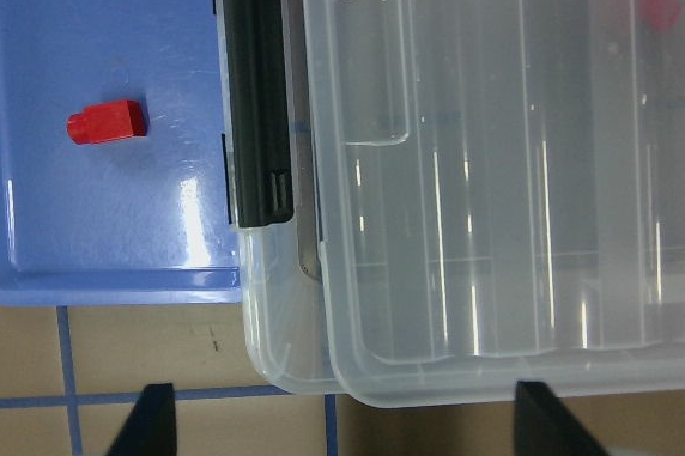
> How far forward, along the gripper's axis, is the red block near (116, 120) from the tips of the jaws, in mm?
The red block near (116, 120) is 305mm ahead.
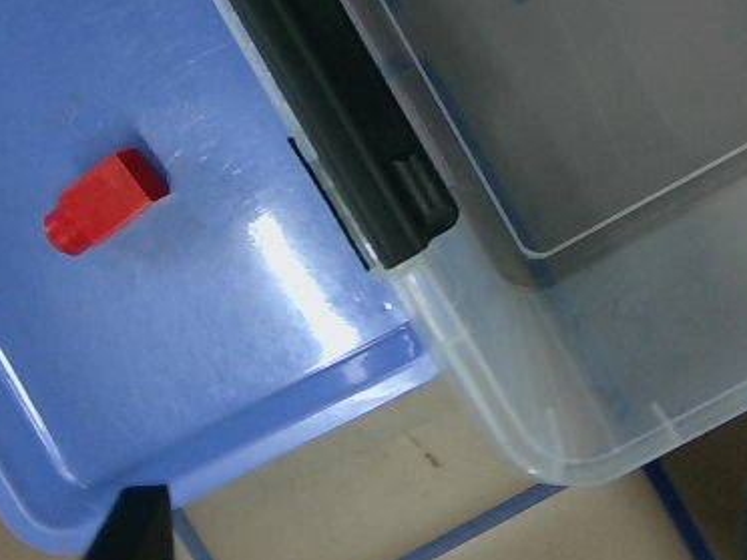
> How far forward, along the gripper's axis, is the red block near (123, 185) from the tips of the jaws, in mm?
The red block near (123, 185) is 299mm ahead.
